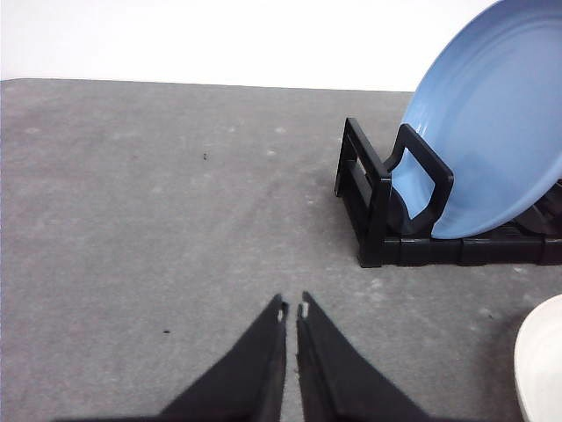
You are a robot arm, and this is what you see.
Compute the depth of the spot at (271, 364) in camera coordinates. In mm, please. Depth: 84 millimetres.
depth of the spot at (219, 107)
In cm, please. The camera is 59.7 centimetres from the spot at (219, 107).
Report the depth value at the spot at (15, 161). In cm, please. Maybe 42.1 centimetres.
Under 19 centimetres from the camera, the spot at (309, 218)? no
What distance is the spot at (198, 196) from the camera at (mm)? Depth: 386 millimetres.
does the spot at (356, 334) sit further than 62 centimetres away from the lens no
